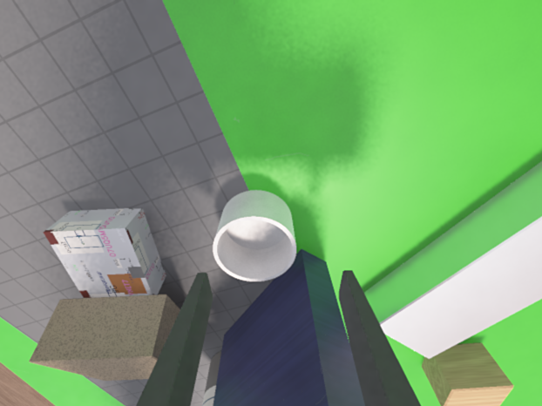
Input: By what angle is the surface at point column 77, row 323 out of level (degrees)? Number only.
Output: 71
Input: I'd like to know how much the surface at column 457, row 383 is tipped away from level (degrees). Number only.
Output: 90
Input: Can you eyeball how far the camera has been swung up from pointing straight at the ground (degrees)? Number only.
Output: 29
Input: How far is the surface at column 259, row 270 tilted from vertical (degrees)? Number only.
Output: 0
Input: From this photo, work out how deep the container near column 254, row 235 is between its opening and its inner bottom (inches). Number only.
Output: 1.0
